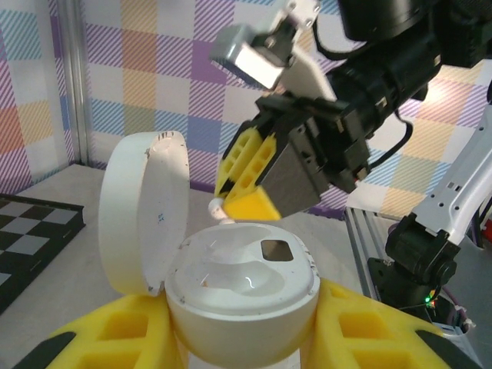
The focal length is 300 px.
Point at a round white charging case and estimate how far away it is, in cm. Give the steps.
Pixel: (240, 282)
Endpoints: (105, 174), (299, 345)
Size in the image = √((299 - 105)² + (345 - 174)²) = 259 px
Real size ≈ 5.7 cm
Distance from the camera = focal length × real size / size in the image = 300 × 5.7 / 259 = 6.6 cm
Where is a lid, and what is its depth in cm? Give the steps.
Pixel: (154, 161)
Endpoints: (138, 294), (148, 132)
Size in the image = √((148 - 138)² + (294 - 132)²) = 162 px
Real size ≈ 3.7 cm
Distance from the camera = focal length × real size / size in the image = 300 × 3.7 / 162 = 6.9 cm
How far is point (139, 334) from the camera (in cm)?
6.8
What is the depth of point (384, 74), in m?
0.22
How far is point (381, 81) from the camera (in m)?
0.22
